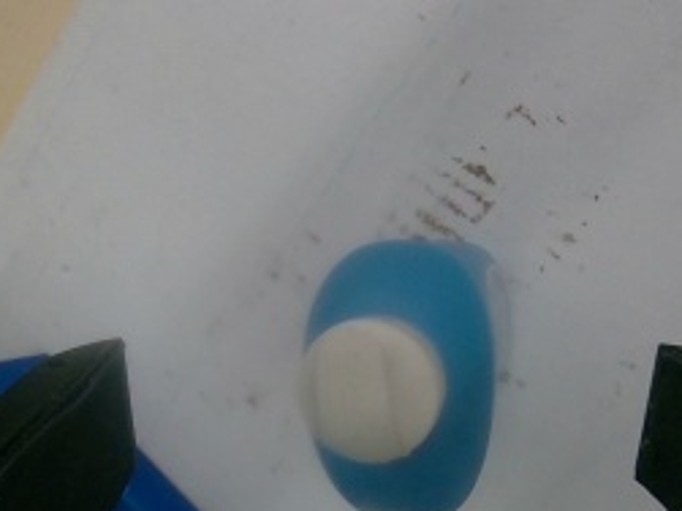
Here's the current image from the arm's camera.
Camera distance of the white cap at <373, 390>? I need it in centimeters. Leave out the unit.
12.3
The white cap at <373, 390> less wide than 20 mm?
No.
